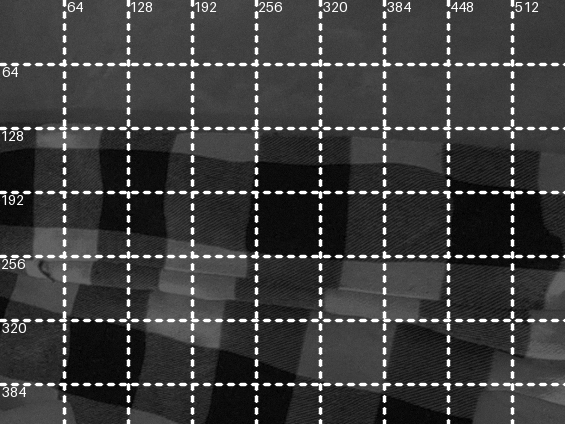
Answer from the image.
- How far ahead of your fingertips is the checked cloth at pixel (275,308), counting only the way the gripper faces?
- About 10.6 cm along the axis.
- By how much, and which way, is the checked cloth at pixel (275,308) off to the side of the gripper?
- From here, 0.2 cm to the right.
